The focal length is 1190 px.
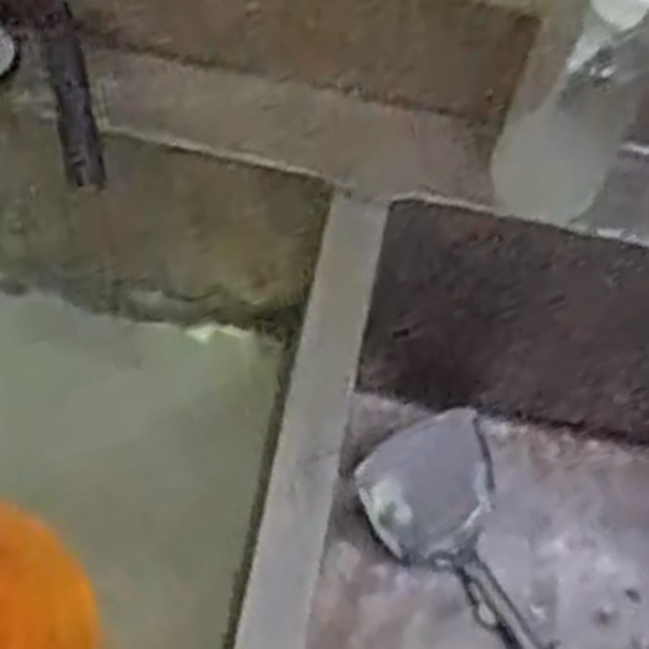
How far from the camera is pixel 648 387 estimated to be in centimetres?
96.2

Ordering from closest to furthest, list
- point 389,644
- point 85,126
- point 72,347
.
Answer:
1. point 85,126
2. point 72,347
3. point 389,644

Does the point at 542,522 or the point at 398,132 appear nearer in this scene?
the point at 398,132

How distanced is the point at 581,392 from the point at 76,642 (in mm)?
478

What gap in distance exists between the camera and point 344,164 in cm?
83.5

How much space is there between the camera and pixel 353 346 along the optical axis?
718mm

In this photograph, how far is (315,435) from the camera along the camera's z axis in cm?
69.2

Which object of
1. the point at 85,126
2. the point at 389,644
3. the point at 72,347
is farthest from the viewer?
the point at 389,644

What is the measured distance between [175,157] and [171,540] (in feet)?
0.858

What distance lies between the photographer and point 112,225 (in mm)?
864

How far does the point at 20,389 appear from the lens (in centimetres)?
76.8

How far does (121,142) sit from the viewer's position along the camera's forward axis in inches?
32.80

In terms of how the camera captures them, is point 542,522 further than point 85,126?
Yes

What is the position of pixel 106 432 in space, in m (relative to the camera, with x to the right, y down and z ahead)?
(-0.146, 0.073, 0.789)

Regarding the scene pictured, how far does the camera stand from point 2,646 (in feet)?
2.281

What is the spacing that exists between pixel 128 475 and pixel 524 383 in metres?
0.366

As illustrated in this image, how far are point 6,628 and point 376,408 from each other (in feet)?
1.299

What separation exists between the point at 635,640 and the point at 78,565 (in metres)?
0.479

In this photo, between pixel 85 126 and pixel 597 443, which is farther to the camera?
pixel 597 443

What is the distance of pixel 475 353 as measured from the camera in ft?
3.224

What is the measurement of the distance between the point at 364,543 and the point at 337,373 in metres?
0.279

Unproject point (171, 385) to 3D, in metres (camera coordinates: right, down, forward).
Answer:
(-0.107, 0.043, 0.828)

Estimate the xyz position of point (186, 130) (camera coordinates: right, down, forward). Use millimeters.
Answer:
(-98, -134, 858)
